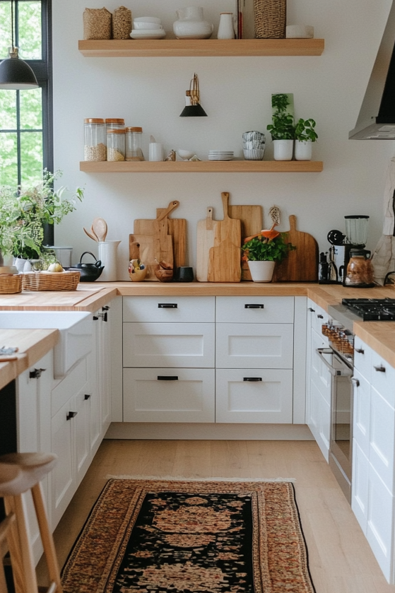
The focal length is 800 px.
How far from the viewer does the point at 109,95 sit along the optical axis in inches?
205

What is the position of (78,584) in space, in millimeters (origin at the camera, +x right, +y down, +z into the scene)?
(-421, 1019, 2847)

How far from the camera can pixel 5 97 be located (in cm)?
531

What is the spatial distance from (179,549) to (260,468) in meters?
1.13

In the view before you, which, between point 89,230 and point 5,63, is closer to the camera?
point 5,63

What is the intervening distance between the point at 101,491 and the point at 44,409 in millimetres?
1150

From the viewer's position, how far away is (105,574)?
2920mm

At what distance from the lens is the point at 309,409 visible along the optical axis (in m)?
4.59

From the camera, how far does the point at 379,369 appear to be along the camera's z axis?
2711mm

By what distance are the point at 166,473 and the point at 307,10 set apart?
3.04m

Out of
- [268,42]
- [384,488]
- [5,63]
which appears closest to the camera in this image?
[384,488]

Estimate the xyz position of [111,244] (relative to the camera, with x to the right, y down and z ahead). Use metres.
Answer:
(-0.55, -0.34, 5.14)

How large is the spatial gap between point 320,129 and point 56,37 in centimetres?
182

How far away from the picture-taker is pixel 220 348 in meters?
4.64

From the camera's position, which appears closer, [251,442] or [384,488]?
[384,488]

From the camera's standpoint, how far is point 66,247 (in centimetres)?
521

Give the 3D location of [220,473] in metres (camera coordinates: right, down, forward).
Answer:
(0.12, 0.91, 4.12)

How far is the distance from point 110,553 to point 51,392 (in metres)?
0.70

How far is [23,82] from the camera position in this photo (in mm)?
4087

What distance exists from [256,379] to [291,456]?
483 millimetres

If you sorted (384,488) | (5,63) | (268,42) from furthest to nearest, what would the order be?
(268,42), (5,63), (384,488)

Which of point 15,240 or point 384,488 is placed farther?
point 15,240

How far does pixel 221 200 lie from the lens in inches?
206
